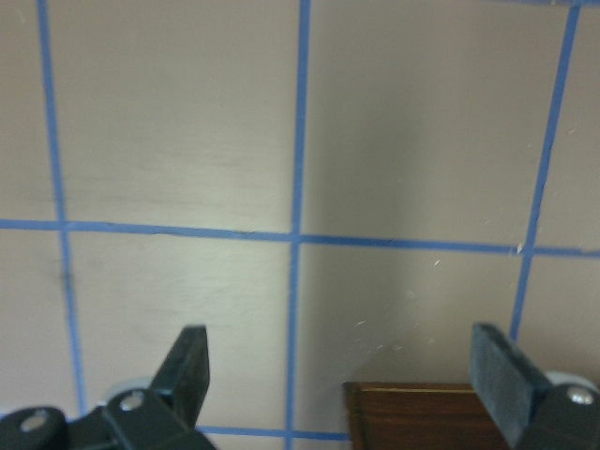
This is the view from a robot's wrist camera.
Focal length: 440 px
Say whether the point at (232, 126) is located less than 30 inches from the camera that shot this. Yes
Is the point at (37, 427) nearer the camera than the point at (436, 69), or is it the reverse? point at (37, 427)
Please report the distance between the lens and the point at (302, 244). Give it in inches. 17.8
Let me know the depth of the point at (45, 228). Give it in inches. 17.7
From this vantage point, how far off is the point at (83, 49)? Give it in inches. 16.0
